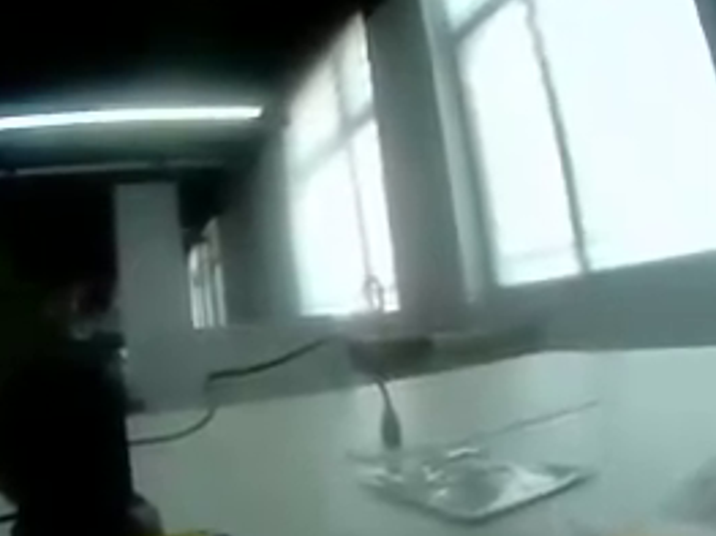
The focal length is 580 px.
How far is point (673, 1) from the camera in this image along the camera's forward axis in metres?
1.41

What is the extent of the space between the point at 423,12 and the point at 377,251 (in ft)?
4.34

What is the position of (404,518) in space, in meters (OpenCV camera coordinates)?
(0.027, 0.148, 0.318)

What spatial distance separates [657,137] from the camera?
60.95 inches

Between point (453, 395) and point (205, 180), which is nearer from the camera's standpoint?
point (453, 395)

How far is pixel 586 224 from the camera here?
1.85 m

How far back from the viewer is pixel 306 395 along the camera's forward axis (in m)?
1.11

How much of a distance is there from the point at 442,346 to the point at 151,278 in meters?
3.67

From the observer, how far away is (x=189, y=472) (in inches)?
19.71

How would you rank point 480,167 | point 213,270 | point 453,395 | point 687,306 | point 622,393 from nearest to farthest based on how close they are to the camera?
point 622,393 < point 453,395 < point 687,306 < point 480,167 < point 213,270

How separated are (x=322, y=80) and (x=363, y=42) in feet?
2.29

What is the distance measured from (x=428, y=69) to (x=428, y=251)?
33.01 inches

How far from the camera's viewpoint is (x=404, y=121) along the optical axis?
107.70 inches

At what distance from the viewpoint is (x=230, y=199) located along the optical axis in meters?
5.26

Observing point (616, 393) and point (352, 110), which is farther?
point (352, 110)

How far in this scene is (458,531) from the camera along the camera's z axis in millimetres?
283

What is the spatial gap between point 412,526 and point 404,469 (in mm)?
135

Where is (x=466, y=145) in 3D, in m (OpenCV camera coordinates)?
(0.468, -0.535, 2.435)

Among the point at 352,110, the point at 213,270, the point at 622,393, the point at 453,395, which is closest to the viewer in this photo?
the point at 622,393

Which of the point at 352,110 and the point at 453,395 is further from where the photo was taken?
the point at 352,110

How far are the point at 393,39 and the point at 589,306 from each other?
5.599ft

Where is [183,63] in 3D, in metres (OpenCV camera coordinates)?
(-1.144, -1.344, 3.497)

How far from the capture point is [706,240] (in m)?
1.42
